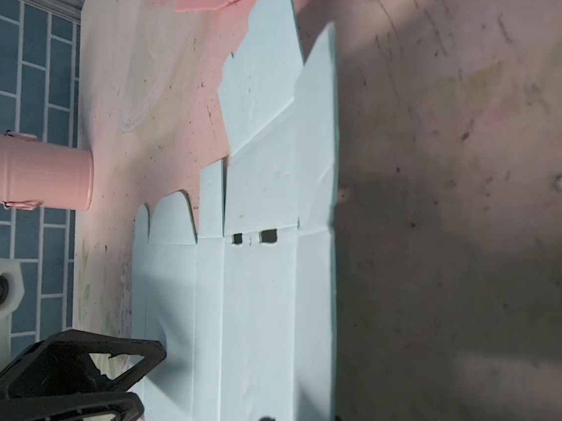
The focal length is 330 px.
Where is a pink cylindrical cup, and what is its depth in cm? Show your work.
Pixel: (41, 173)
Endpoints: (41, 205), (42, 142)
Span in pixels = √((42 - 41)² + (205 - 142)²) = 63 px
Real span ≈ 8.5 cm
Depth = focal length · real span / span in pixels = 330 · 8.5 / 63 = 44.5 cm
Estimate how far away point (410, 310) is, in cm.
11.3
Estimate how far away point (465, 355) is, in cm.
10.0
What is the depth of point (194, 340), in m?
0.219
